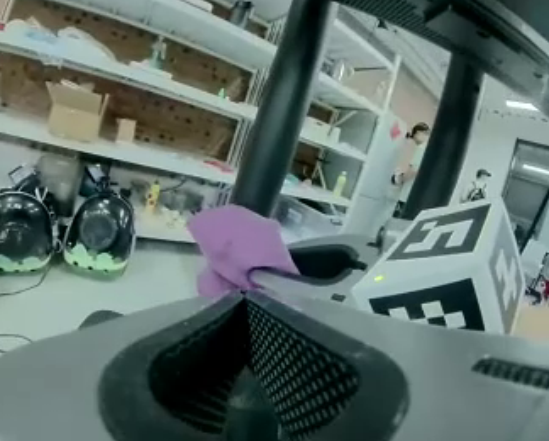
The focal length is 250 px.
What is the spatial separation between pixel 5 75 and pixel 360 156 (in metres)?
2.872

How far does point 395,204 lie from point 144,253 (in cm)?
275.2

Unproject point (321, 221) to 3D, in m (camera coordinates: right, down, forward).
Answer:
(0.372, 0.011, 2.071)

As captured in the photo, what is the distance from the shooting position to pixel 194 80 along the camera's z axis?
1755 mm

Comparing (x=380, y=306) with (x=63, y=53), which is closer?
(x=380, y=306)

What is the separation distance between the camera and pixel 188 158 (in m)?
1.512

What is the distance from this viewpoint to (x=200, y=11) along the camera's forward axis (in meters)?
1.035

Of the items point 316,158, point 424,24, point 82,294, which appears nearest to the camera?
point 424,24

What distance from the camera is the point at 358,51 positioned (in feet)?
6.249

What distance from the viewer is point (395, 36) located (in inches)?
96.49

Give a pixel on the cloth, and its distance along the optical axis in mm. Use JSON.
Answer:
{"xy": [238, 246], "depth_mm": 232}

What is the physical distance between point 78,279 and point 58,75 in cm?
139.8

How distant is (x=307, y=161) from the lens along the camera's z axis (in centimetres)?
268.3

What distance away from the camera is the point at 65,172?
1098 millimetres

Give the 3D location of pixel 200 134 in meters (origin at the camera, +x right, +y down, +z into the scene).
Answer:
(-0.610, -0.707, 1.984)

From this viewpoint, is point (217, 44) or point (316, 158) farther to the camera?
point (316, 158)

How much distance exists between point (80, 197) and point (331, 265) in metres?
1.557

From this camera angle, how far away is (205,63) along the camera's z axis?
1.740 metres
